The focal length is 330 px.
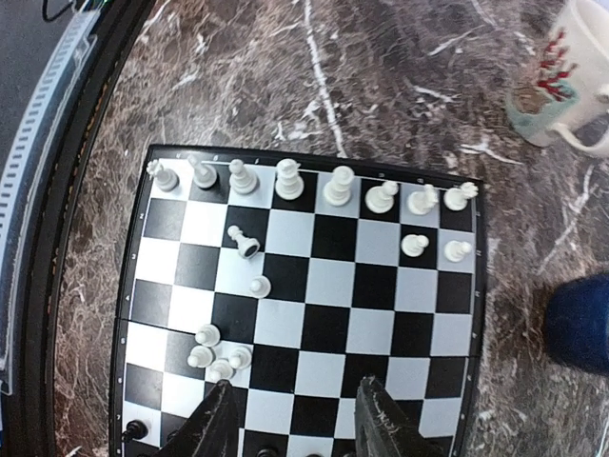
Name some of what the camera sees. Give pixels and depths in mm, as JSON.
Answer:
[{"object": "lone pawn", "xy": [259, 286], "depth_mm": 200}]

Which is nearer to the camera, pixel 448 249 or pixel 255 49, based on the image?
pixel 448 249

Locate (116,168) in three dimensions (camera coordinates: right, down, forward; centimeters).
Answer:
(-15.9, -5.4, 25.8)

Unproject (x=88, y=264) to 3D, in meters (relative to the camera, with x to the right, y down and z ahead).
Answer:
(-0.177, 0.030, 0.239)

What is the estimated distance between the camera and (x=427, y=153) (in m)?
0.261

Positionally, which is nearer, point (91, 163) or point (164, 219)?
point (164, 219)

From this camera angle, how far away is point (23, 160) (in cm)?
25.8

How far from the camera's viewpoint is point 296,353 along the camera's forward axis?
0.211 metres

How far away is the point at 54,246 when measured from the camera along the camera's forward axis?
0.800 ft

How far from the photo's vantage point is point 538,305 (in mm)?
232

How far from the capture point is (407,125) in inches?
10.52

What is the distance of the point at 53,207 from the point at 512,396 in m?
0.451

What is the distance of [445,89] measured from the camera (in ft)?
0.909

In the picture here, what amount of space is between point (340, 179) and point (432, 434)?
0.198 metres

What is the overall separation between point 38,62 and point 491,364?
1.947 ft

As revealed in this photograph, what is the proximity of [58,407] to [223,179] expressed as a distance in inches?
10.05

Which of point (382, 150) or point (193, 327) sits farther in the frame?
point (382, 150)

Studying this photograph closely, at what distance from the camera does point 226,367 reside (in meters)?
0.202
